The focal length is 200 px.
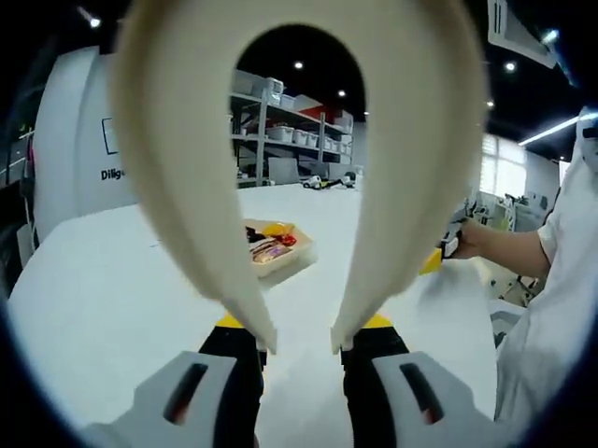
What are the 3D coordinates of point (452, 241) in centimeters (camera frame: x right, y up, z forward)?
(21.1, -2.5, 22.0)

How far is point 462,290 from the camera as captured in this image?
23.0 cm

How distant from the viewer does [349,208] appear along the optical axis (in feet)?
2.549

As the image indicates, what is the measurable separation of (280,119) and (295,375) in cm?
355.4

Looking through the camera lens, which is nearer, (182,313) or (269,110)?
(182,313)

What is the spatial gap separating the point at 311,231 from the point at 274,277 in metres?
0.228

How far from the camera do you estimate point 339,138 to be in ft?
13.917

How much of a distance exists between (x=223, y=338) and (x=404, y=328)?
195mm

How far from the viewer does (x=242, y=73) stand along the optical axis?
2398 mm

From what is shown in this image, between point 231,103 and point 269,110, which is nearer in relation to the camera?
point 231,103

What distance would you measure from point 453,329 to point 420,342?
0.190 feet

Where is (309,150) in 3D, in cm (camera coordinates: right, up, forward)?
(12.2, 138.7, 358.2)

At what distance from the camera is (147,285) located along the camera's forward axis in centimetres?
20.7

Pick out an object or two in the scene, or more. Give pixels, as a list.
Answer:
- white shirt [551,308]
- shallow cream tray [297,259]

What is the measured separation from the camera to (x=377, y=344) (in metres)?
0.066

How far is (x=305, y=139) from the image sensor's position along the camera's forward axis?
322.2 centimetres

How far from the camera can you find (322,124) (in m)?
3.437

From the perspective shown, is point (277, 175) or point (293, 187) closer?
point (293, 187)
